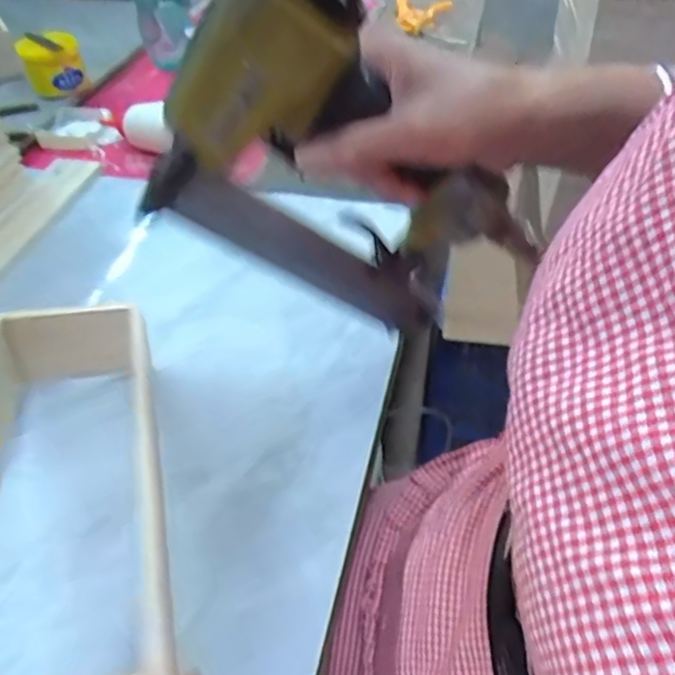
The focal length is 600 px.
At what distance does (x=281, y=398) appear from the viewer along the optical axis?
0.440 meters

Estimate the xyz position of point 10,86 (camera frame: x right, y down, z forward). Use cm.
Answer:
(-44.3, -34.0, 81.5)

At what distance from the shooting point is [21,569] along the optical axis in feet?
1.170

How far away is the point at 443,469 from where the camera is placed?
0.466 m

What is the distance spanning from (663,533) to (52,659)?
0.314 m

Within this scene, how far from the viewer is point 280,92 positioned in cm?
28.3

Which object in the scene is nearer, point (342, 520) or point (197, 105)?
point (197, 105)

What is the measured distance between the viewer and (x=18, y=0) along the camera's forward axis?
1.193 m

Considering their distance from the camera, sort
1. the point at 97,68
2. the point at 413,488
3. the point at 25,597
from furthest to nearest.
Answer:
the point at 97,68, the point at 413,488, the point at 25,597

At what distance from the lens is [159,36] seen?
0.929 m

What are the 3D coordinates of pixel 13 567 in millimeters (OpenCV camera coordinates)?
(-193, 137, 357)

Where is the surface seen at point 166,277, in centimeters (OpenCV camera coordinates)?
(-15.5, -5.4, 54.6)

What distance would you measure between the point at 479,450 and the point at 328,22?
32.3cm

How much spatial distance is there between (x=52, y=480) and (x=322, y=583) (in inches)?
7.49

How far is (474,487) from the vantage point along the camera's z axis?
15.38 inches

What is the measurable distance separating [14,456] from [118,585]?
127mm

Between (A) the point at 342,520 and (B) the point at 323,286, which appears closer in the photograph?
(A) the point at 342,520

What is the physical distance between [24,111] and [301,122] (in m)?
0.650

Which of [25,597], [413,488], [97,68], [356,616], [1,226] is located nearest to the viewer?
[25,597]

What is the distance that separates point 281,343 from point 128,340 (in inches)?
4.51

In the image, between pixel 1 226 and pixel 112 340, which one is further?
pixel 1 226

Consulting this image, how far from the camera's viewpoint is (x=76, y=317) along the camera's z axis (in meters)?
0.419

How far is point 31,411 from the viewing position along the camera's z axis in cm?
43.9
